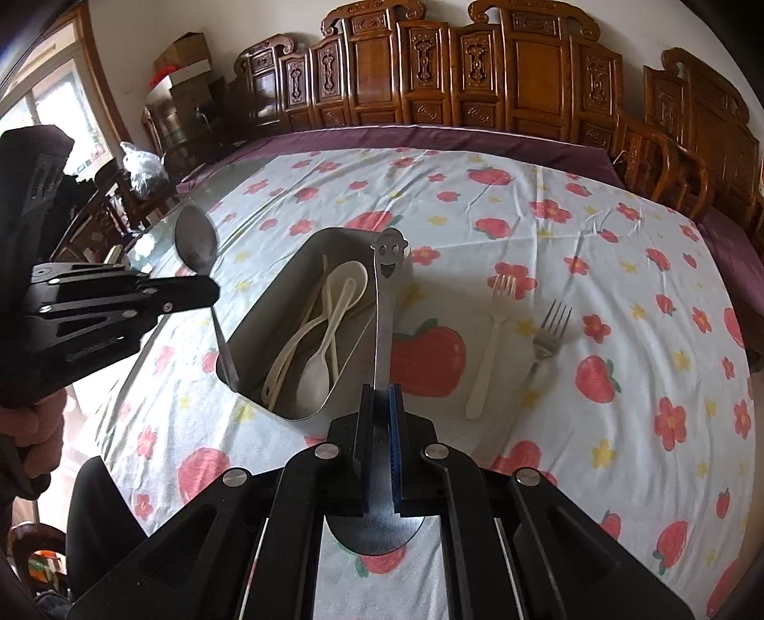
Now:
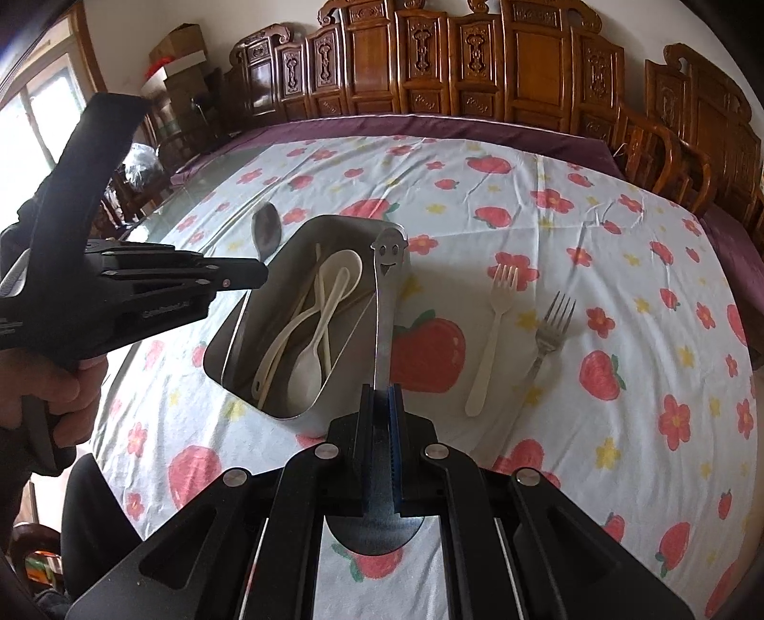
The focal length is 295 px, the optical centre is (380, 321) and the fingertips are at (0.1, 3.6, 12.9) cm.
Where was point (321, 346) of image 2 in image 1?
[329, 352]
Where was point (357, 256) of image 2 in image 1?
[363, 267]
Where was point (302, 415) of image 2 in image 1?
[311, 417]
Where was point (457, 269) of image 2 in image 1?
[458, 279]
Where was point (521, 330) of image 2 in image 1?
[519, 336]
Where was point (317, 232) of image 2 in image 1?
[323, 244]
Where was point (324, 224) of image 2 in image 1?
[330, 236]
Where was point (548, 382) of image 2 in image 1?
[545, 386]
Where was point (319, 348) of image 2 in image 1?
[326, 354]
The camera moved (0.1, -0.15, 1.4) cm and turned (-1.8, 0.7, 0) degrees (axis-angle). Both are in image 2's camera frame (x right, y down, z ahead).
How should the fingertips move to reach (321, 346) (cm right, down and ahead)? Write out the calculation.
Same point in image 1: (329, 352)
Lens distortion: small
With the camera's turn undone = (329, 352) rotated by (1.8, -0.7, 0) degrees = (325, 343)
Shift in x = 325 - 321 = 4 px, too small to triangulate
Depth by eye ≈ 25.5 cm
Right of the camera = (x - centre x) × depth / focal length = (321 - 380) × 25.5 / 295 = -5.1 cm
Down from the camera = (y - centre y) × depth / focal length = (346 - 321) × 25.5 / 295 = 2.2 cm
From the fingertips = (right, down, depth) - fingertips = (-5.1, 2.2, 25.5) - (0.1, 3.6, 12.9) = (-5.2, -1.4, 12.6) cm
Between the fingers? no
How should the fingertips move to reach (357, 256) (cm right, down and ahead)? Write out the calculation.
Same point in image 1: (363, 267)
Lens distortion: small
With the camera's turn undone = (363, 267) rotated by (1.8, -0.7, 0) degrees = (359, 257)
Shift in x = 359 - 357 = 2 px, too small to triangulate
Depth by eye ≈ 28.8 cm
Right of the camera ≈ -2.2 cm
Down from the camera ≈ -6.5 cm
From the fingertips = (right, down, depth) - fingertips = (-2.2, -6.5, 28.8) - (0.1, 3.6, 12.9) = (-2.3, -10.1, 15.9) cm
Between the fingers? no
